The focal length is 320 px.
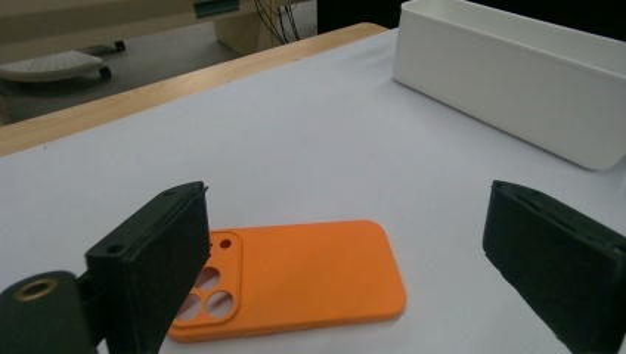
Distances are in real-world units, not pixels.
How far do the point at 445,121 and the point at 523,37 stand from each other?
0.459ft

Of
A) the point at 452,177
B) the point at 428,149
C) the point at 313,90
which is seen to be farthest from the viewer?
the point at 313,90

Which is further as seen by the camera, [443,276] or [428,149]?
[428,149]

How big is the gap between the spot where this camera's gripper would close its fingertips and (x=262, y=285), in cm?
12.0

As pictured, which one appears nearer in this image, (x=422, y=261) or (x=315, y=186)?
(x=422, y=261)

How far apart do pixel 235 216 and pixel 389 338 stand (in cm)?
14.4

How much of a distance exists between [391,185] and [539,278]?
222mm

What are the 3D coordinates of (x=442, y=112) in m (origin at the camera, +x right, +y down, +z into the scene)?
(0.156, -0.078, 0.387)

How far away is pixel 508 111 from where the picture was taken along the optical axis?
0.34 m

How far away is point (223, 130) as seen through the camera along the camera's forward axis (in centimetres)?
34.4

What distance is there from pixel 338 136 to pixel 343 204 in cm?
9.7

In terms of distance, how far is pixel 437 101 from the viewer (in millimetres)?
403

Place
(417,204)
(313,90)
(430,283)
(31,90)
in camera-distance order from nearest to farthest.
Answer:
(430,283) → (417,204) → (313,90) → (31,90)

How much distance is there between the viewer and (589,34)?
1.112 feet

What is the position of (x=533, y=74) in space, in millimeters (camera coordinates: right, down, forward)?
(214, -100, 309)

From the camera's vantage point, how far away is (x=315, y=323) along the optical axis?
194 mm

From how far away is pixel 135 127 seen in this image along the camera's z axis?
341mm

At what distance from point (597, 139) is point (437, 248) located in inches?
7.81

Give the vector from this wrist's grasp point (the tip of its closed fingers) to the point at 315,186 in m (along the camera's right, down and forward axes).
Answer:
(-0.008, 0.001, 0.175)

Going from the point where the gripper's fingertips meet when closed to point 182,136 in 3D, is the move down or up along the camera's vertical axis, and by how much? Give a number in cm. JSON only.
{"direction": "up", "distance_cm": 5.0}

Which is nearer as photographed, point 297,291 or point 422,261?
point 297,291

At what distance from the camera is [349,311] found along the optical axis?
198 millimetres

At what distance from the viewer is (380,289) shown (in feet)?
0.69

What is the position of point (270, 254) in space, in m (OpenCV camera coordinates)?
(-0.030, 0.054, 0.224)

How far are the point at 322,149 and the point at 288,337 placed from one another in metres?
0.18

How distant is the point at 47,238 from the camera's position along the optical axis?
0.24m

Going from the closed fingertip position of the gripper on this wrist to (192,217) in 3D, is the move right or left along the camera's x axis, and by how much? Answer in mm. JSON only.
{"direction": "left", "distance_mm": 40}
